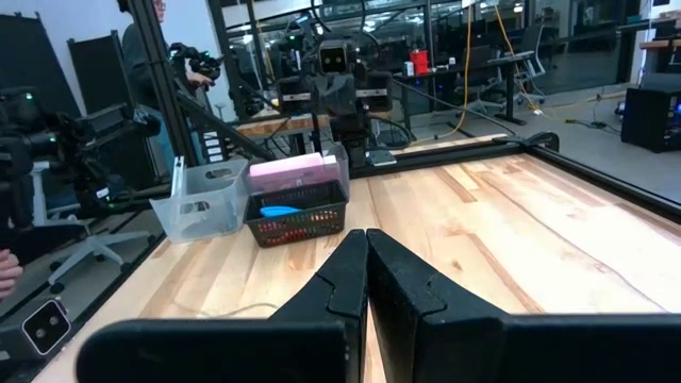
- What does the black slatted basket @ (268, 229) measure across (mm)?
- It's about 145 millimetres across.
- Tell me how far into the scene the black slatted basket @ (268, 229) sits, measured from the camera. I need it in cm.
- About 50.5 centimetres from the camera.
